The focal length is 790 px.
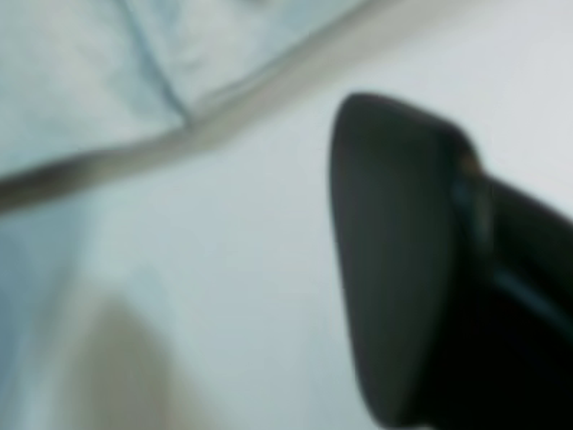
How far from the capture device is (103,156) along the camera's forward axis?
15.2 cm

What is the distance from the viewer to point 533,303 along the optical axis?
0.074 m

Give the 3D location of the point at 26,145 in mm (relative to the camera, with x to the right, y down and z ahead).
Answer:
(-50, -14, 147)

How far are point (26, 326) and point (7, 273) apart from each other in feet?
0.036

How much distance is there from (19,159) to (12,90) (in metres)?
0.014

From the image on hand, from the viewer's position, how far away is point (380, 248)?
0.093 metres

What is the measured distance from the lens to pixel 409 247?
0.283ft

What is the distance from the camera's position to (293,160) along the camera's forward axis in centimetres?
16.2

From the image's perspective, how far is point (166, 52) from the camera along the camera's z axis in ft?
0.508

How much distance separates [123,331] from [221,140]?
42 millimetres

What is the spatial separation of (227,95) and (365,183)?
69 millimetres

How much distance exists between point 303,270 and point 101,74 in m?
0.056

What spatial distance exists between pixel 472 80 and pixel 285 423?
0.079 m

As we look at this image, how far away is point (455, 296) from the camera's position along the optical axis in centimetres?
7.9

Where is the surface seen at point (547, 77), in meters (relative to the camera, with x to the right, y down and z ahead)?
(0.052, -0.028, 0.176)

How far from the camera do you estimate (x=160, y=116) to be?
0.508 ft

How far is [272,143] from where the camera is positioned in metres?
0.161

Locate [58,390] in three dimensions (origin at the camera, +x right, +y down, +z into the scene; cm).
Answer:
(-4.5, 3.4, 14.9)
